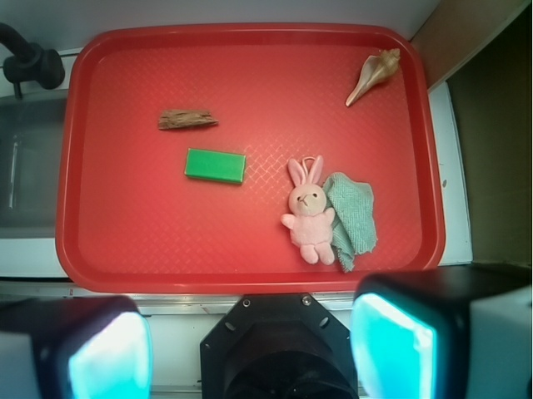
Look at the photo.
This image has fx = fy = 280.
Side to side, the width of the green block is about 1.2 inches.
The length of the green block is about 2.4 inches.
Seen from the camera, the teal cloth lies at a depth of 11.1 inches.
